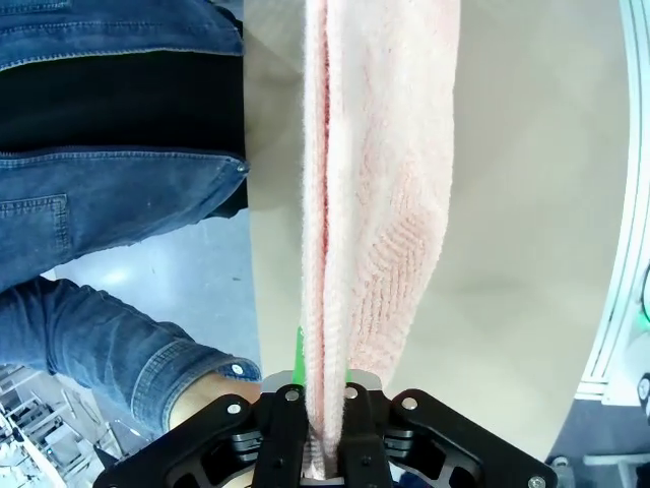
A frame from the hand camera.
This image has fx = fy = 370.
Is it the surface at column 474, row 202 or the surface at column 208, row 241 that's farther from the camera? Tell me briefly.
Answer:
My answer is the surface at column 208, row 241.
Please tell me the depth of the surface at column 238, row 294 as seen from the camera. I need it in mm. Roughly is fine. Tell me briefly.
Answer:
About 1848mm from the camera.
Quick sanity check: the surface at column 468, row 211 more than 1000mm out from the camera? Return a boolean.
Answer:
False
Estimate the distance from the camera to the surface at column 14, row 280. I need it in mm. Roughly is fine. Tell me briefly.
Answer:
Estimated at 303mm.
